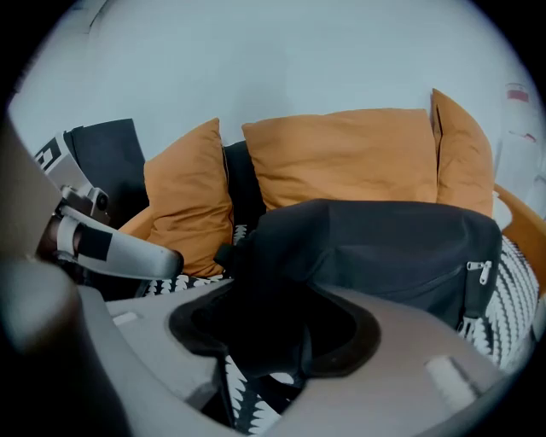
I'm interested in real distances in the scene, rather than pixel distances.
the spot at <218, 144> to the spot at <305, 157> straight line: 0.289m.
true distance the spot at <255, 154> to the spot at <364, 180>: 0.243m.
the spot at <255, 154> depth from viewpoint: 0.286m.
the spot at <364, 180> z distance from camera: 0.214m.
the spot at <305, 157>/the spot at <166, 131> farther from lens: The spot at <166, 131>.
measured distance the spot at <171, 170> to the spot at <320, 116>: 0.446m.
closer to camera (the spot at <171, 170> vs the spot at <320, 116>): The spot at <320, 116>.
